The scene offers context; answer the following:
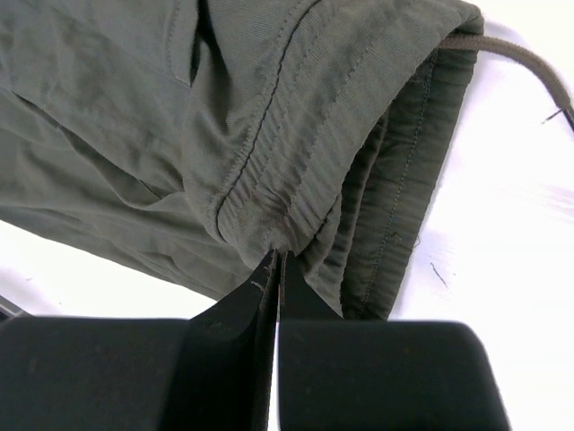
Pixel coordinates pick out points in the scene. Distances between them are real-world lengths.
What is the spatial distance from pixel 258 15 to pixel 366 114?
0.081 meters

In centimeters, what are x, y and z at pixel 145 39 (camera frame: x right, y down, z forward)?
(-9.4, -10.9, 22.0)

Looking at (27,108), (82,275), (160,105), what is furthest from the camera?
(82,275)

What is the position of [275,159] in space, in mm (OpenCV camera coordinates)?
(-10, -26, 175)

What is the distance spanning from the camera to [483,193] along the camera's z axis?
179mm

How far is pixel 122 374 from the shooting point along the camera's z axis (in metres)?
0.031

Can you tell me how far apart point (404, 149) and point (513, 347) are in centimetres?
12.8

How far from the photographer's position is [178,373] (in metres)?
0.033

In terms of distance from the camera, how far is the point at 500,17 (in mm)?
154

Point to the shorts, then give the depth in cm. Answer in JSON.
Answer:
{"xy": [296, 135], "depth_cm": 16.8}

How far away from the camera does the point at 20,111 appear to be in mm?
301

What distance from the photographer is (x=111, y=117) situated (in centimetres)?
25.9

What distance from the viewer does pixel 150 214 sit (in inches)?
10.72

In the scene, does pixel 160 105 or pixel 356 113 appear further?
pixel 160 105

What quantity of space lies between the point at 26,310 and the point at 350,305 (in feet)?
1.300

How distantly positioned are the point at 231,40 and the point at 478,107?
0.134 metres

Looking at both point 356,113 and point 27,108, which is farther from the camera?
point 27,108

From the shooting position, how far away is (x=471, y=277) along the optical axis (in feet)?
0.639
